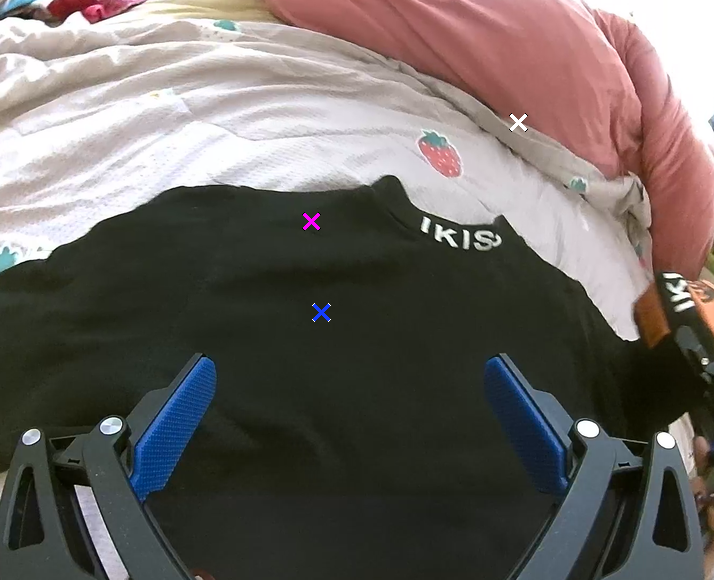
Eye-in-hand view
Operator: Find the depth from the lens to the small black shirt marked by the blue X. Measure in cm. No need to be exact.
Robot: 20
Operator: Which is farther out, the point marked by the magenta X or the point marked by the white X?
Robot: point marked by the white X
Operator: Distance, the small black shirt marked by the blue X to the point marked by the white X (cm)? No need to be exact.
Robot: 41
